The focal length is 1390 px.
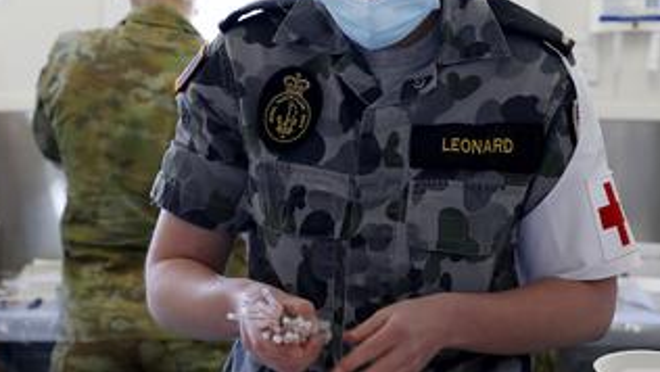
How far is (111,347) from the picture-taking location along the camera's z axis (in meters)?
2.94

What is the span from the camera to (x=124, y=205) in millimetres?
2929

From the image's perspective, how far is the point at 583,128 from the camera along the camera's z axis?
1749 millimetres

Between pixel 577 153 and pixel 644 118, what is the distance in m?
2.28

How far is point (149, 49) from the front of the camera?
289cm

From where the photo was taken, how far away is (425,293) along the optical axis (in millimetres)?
1756

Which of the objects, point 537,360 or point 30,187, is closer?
point 537,360

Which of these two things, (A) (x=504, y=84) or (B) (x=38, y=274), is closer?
(A) (x=504, y=84)

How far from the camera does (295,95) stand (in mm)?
1733

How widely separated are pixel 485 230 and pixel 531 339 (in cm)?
15

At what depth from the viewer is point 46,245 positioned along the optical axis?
3.93 m

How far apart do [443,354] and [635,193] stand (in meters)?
2.30

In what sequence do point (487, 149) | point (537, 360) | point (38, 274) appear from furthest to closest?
point (38, 274)
point (537, 360)
point (487, 149)

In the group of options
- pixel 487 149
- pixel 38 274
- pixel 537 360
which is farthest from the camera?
pixel 38 274

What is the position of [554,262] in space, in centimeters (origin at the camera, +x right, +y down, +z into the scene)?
(29, 10, 176)

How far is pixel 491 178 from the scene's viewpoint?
1731mm

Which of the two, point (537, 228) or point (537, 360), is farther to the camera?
point (537, 360)

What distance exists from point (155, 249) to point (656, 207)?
241cm

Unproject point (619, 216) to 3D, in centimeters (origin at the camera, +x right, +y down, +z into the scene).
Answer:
(37, 4, 175)

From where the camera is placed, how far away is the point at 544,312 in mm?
1713

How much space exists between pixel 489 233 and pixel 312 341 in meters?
0.30

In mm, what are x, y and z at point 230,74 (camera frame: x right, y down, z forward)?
(-126, -142, 1763)

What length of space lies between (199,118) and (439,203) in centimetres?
33
